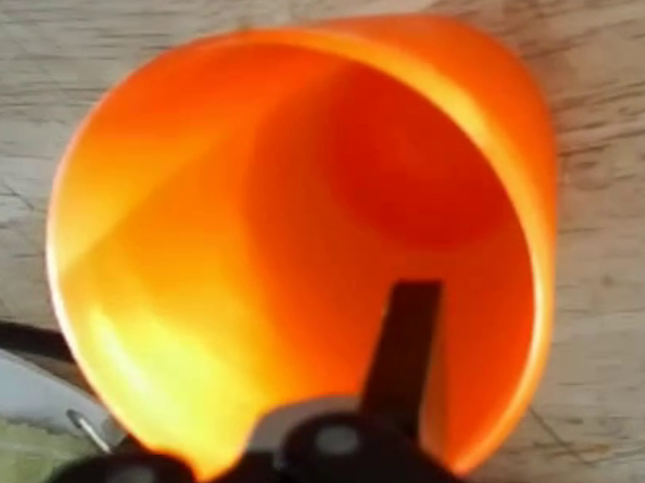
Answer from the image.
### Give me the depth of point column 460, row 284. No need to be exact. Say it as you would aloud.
twenty-four centimetres

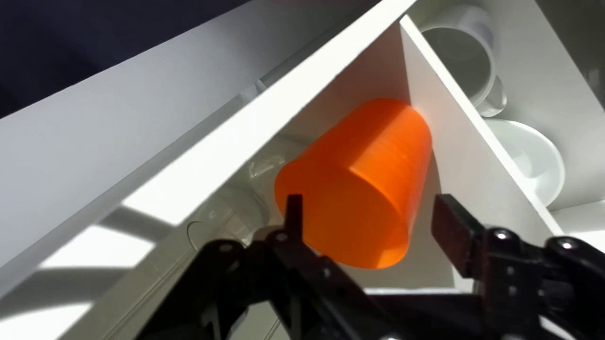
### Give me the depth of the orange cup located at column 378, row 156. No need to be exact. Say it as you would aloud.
seventeen centimetres

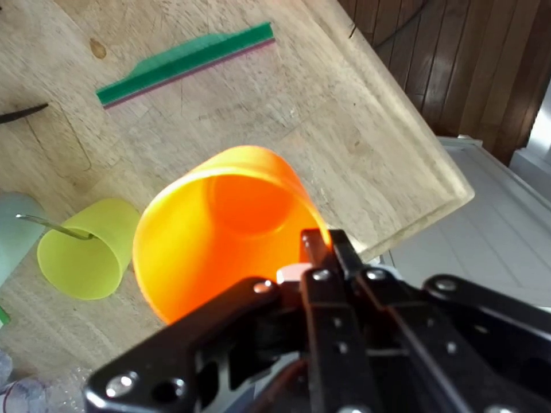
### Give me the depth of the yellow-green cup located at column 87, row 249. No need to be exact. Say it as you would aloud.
thirty-eight centimetres

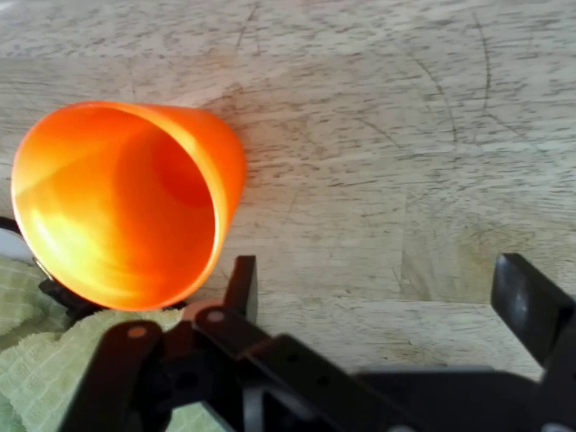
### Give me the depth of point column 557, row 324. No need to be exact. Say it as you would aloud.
twelve centimetres

